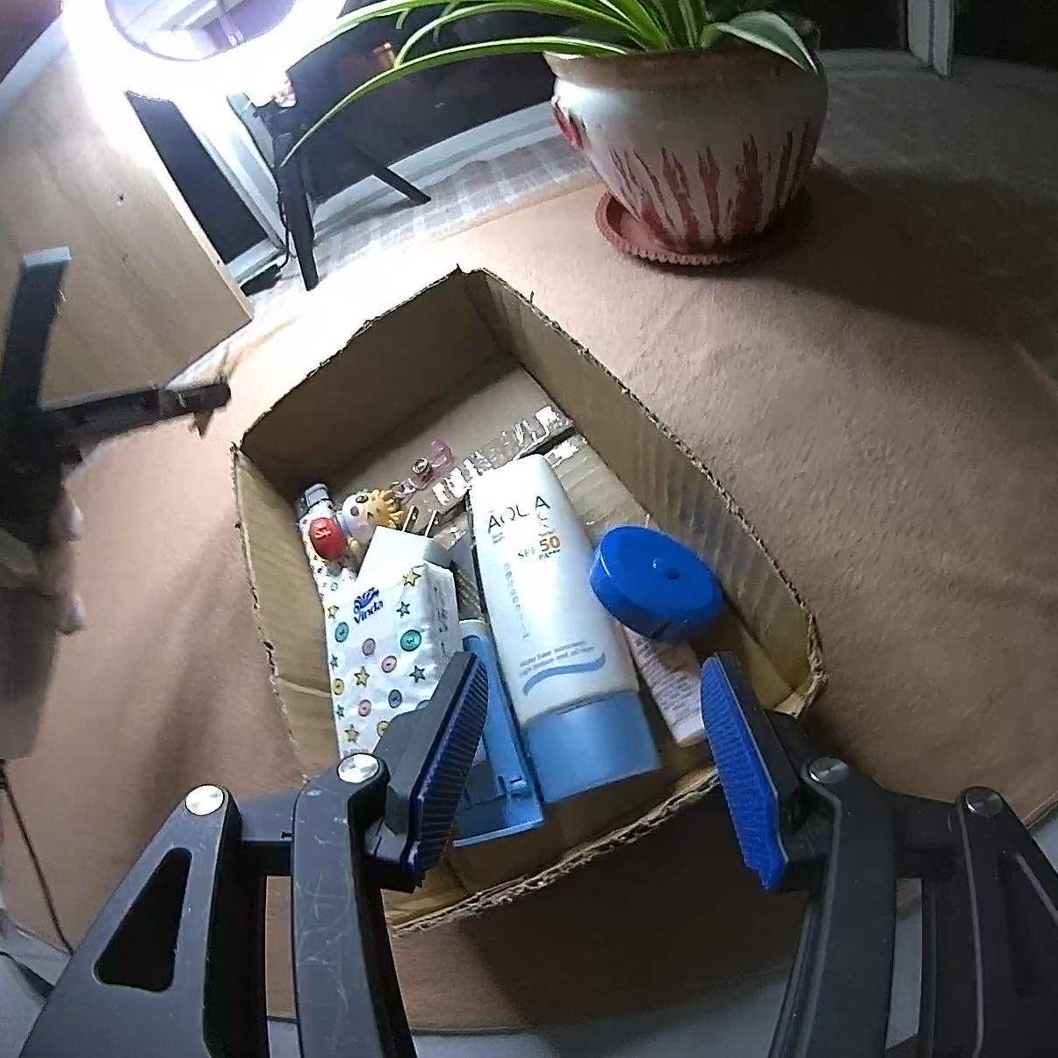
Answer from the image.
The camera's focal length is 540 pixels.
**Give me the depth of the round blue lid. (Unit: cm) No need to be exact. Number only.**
18

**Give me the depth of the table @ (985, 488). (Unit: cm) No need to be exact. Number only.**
21

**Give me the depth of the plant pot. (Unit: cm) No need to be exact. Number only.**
22

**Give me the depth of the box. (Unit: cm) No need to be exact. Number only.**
19

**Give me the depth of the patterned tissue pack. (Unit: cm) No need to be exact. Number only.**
18

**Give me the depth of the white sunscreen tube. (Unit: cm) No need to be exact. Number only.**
19

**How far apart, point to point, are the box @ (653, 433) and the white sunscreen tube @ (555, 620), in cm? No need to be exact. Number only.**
7

